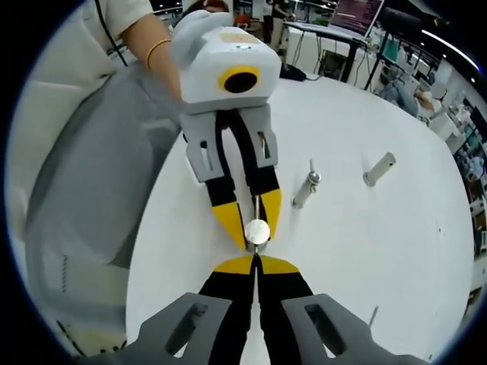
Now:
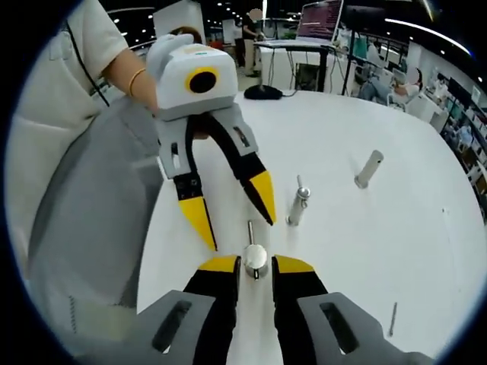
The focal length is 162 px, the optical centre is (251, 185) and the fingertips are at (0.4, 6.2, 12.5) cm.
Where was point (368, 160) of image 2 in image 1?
[380, 161]
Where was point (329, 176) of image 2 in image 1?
[339, 167]
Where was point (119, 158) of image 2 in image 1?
[130, 118]
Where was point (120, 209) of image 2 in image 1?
[125, 169]
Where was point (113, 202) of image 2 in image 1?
[119, 161]
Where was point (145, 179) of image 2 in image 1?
[154, 141]
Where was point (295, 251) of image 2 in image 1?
[295, 234]
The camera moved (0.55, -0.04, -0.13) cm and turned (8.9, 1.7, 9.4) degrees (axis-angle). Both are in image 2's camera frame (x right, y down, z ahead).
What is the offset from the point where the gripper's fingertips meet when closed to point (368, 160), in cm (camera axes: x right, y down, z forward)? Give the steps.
Match in image 1: (380, 161)
Lens distortion: too large to triangulate
Depth by eye ~ 18.6 cm
Right of the camera ~ 16.8 cm
Down from the camera ~ -3.6 cm
Offset = (right, down, depth) - fingertips = (16.8, -3.6, 18.6) - (0.4, 6.2, 12.5) = (16.4, -9.8, 6.1) cm
If I closed now, would that point be between the fingertips? no
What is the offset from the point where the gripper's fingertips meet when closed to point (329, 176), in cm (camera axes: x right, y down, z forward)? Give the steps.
Match in image 1: (339, 167)
Lens distortion: too large to triangulate
Depth by eye ~ 23.2 cm
Right of the camera ~ 12.1 cm
Down from the camera ~ -1.4 cm
Offset = (right, down, depth) - fingertips = (12.1, -1.4, 23.2) - (0.4, 6.2, 12.5) = (11.7, -7.6, 10.7) cm
If I closed now, would that point be between the fingertips? no
